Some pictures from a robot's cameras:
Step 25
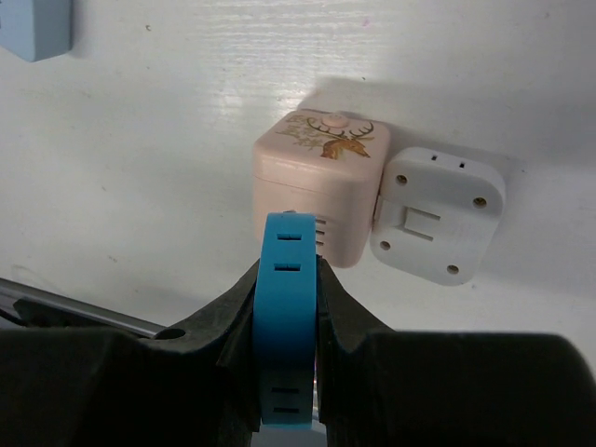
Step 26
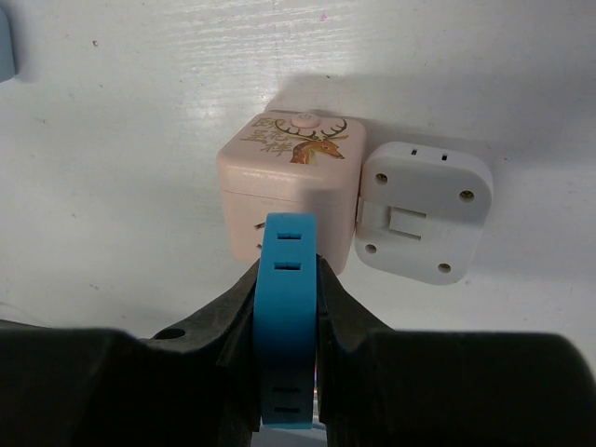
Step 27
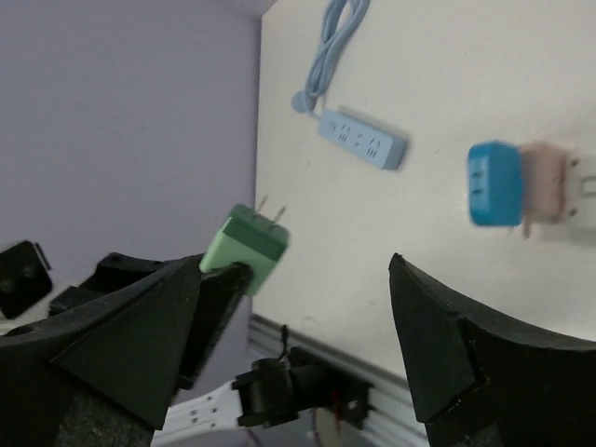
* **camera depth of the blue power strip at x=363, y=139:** 51 centimeters
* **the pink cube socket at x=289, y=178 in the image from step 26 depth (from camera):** 14 centimeters
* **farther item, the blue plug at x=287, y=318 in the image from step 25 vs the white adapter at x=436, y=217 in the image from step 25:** The white adapter
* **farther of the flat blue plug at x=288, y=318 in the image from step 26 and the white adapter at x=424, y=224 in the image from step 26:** The white adapter
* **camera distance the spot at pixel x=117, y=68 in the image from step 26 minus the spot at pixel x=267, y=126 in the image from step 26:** 3 centimeters
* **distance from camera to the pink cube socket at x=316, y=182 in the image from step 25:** 15 centimeters
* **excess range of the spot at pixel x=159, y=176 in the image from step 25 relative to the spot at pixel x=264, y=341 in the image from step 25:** 20 centimeters
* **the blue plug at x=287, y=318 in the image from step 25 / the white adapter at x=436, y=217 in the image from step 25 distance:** 11 centimeters
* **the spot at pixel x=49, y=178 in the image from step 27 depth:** 65 centimeters
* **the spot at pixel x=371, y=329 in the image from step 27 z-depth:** 52 centimeters
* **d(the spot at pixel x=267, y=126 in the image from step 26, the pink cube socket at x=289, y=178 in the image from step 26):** 4 centimeters
